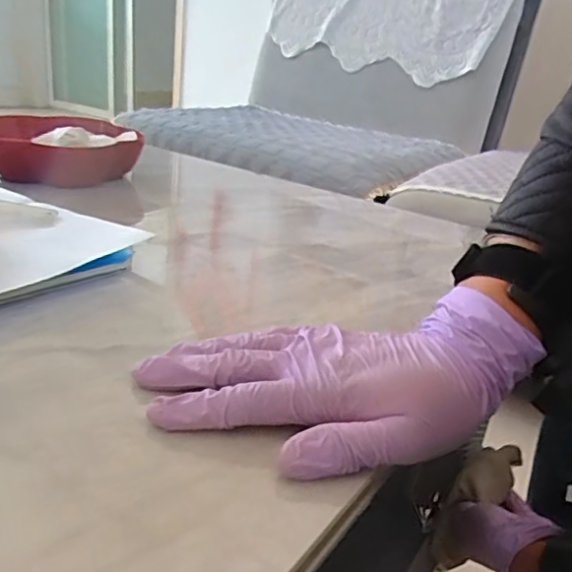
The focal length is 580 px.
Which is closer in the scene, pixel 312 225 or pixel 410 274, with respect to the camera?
pixel 410 274

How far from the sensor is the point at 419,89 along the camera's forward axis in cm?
168.3

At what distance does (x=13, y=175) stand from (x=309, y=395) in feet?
1.675

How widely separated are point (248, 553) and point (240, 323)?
0.187 m

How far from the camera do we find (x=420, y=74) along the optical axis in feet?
5.497

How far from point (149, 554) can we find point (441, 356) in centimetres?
15.6

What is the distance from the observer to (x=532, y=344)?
0.917 ft

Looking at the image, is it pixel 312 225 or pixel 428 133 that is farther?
pixel 428 133

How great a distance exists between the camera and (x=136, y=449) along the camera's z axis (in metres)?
0.251

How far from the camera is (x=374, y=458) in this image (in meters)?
0.245

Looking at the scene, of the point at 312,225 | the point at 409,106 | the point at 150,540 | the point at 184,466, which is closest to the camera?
the point at 150,540

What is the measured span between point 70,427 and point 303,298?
0.202m

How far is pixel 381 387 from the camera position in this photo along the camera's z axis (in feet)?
0.860

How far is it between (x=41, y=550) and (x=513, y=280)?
23.6cm

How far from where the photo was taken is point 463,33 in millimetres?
1624

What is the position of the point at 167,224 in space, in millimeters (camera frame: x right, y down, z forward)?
(-109, -56, 539)

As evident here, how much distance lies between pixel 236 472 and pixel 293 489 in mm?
25

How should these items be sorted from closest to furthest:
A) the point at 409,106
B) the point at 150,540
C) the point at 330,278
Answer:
1. the point at 150,540
2. the point at 330,278
3. the point at 409,106

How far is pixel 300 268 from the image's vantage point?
478mm

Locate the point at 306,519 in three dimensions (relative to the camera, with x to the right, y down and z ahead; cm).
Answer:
(0.8, 9.0, 22.3)

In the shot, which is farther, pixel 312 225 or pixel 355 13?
pixel 355 13

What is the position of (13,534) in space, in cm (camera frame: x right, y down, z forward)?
(-9.6, 8.8, 20.3)

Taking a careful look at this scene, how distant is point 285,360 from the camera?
28.4 cm
